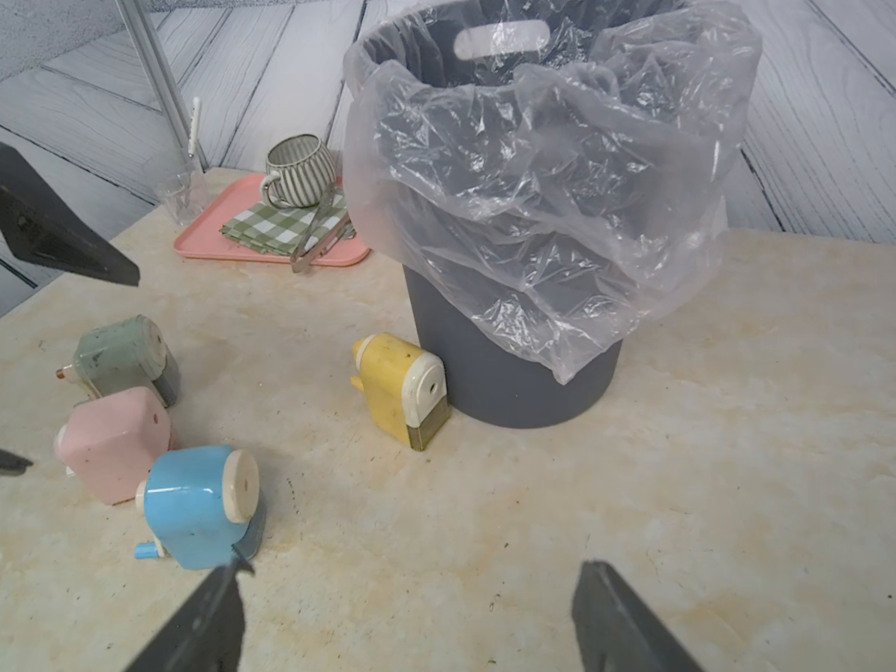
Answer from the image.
> Please say if the blue sharpener at 199,510 is on the left or right of the tool.
left
> the depth at the blue sharpener at 199,510, in m?
0.343
